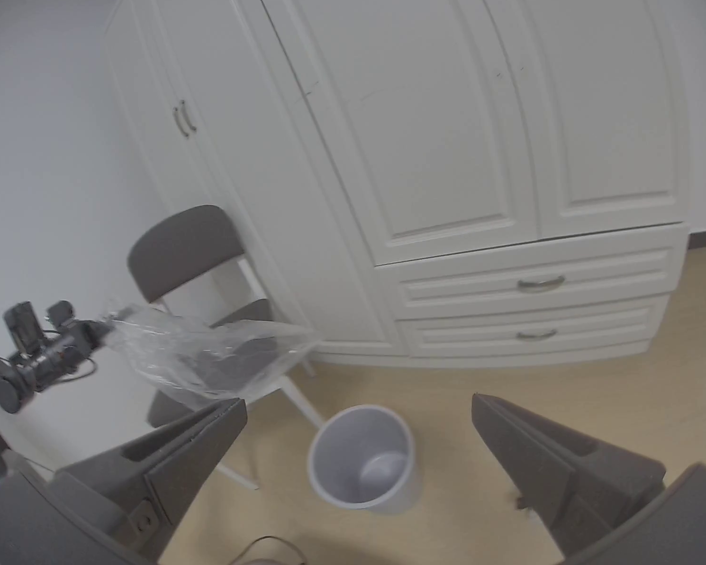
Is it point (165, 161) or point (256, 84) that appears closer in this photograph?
point (256, 84)

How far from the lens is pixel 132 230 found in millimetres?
860

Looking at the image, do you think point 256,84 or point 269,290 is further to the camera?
point 269,290

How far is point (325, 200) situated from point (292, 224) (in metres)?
0.14

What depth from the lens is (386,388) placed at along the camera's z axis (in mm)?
829

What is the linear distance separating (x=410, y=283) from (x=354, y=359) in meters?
0.47

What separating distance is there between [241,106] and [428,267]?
617 millimetres

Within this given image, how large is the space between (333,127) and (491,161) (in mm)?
330

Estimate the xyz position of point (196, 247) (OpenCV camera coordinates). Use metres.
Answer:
(-0.488, -0.107, 0.684)

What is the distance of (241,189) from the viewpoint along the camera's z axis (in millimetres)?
654

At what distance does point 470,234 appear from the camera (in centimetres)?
50.2

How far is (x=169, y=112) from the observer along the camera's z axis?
57.1cm

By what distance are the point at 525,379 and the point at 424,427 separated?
344mm

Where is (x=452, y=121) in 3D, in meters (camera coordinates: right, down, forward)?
(0.186, -0.299, 0.387)

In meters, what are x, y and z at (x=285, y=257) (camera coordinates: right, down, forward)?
(-0.210, -0.079, 0.750)

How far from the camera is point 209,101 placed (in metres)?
0.51

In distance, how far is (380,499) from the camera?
13.50 inches

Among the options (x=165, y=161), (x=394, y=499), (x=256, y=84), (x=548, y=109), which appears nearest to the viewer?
(x=548, y=109)

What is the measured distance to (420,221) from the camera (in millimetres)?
530

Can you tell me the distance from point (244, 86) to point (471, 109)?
51.6 cm

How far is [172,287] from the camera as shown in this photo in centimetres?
68.3

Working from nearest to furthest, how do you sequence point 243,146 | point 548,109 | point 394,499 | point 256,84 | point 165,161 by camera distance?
point 548,109 < point 394,499 < point 256,84 < point 243,146 < point 165,161

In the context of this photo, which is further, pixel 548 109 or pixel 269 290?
pixel 269 290
